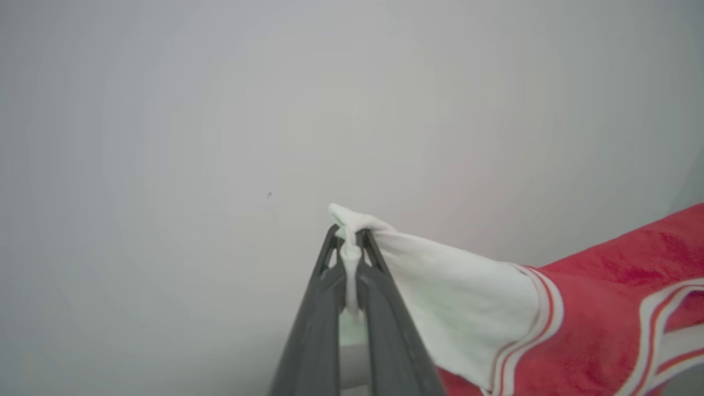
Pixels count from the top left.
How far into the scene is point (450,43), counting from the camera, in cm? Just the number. 39.2
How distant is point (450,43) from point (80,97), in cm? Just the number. 47.9
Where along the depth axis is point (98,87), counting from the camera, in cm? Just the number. 29.9
